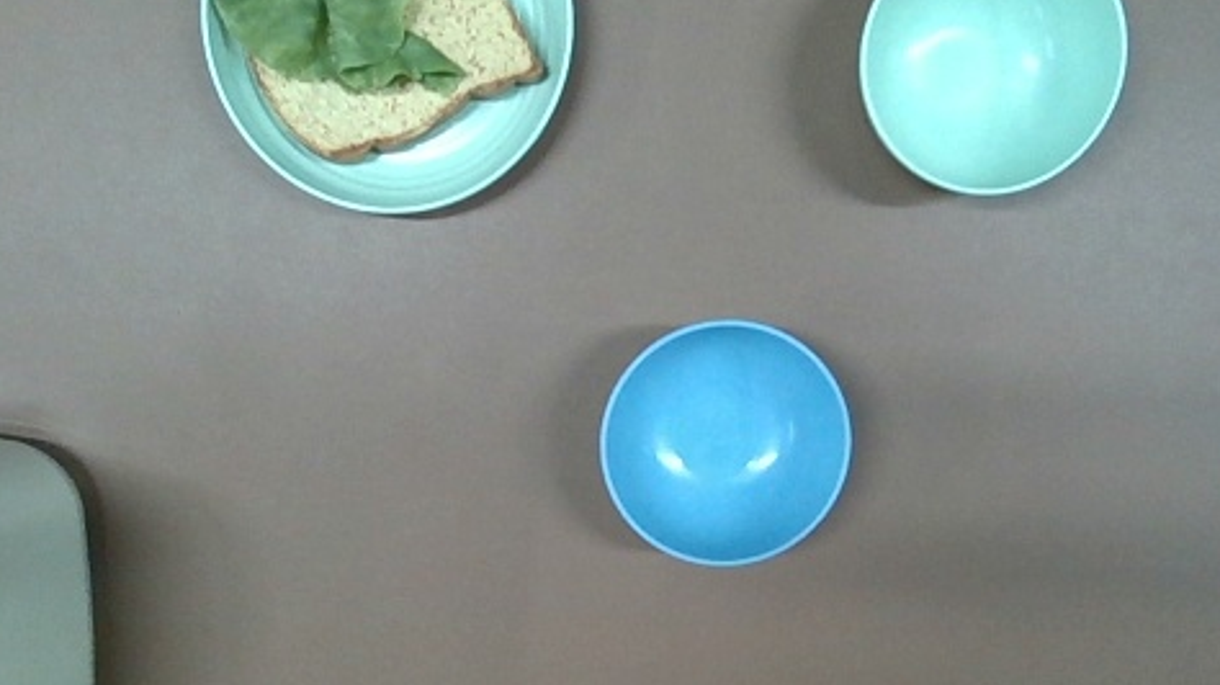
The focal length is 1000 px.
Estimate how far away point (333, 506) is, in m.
0.606
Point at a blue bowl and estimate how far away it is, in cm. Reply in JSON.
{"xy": [727, 421], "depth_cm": 57.6}
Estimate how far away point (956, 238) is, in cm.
57.2
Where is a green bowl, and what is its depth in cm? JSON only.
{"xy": [997, 45], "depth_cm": 53.8}
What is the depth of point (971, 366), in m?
0.586
